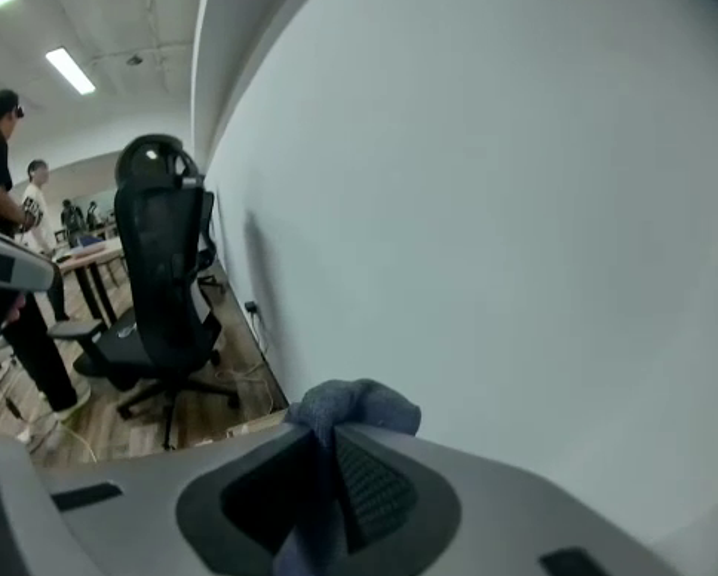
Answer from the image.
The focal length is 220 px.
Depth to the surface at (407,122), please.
20.0 cm

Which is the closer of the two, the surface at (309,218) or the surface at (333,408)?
the surface at (333,408)

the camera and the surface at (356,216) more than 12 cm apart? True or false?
true

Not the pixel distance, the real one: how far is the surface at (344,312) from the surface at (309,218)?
19.2 cm

